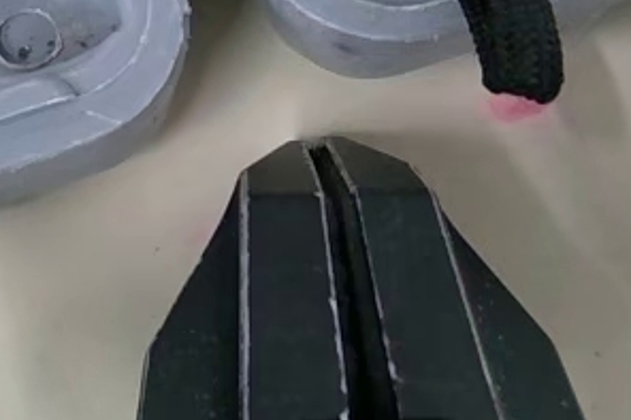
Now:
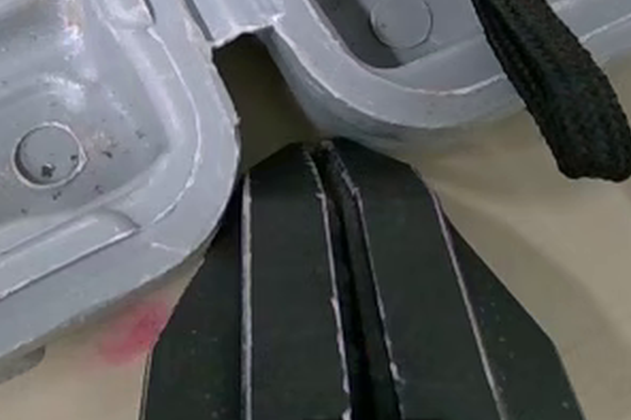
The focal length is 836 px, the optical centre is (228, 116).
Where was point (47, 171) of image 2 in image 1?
[24, 53]
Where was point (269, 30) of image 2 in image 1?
out of view
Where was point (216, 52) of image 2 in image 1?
out of view
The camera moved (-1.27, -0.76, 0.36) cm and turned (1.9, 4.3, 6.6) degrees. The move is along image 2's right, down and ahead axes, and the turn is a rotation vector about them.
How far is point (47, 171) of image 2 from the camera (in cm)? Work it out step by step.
Match in image 1: (24, 53)
Lens distortion: small
Without the rotation = (24, 53) rotated by (-1.9, -4.3, -6.6) degrees = (-48, 108)
Disparity in x = -48 − 47 = -95 px
Pixels from centre = -48 − 228 = -276 px
Depth = (focal length × move right − pixels from centre × move ahead) ÷ disparity = (836 × (-1.27) − (-276) × 0.36) ÷ (-95) = (-1061.72 − (-99.36)) ÷ (-95) = -962.36 ÷ (-95) = 10.1 cm
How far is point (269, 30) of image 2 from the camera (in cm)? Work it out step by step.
Match in image 1: out of view, so can't triangulate
Estimated depth ≈ 8.9 cm
